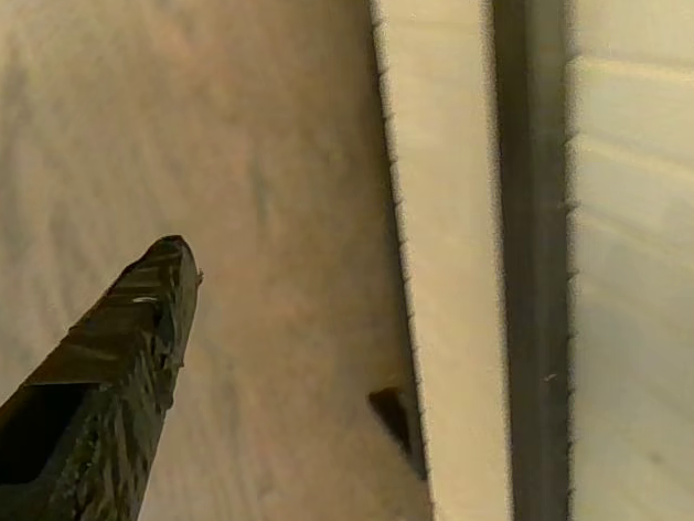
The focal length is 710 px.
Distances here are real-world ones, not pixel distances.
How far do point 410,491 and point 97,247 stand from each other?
31.6 cm

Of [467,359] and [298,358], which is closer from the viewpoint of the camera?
[467,359]

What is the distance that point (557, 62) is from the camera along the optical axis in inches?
7.40

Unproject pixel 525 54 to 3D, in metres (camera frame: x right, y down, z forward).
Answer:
(0.048, -0.054, 0.190)

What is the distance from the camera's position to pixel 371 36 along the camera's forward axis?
0.461 metres

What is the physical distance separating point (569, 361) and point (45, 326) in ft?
1.120

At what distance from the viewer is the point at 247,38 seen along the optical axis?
438 millimetres

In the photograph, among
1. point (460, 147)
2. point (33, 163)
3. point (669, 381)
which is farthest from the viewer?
point (33, 163)

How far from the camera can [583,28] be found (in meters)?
0.177

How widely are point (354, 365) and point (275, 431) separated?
7.5cm

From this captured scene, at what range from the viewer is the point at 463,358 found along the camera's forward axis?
1.051ft

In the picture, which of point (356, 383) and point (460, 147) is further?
point (356, 383)

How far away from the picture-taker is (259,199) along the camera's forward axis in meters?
0.468

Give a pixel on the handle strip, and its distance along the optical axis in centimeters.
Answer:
(530, 301), 21.6 centimeters

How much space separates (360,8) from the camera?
1.485ft

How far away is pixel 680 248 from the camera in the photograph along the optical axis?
160 millimetres

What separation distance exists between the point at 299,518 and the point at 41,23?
383mm

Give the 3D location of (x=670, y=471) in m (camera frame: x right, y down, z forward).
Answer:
(0.088, 0.057, 0.182)
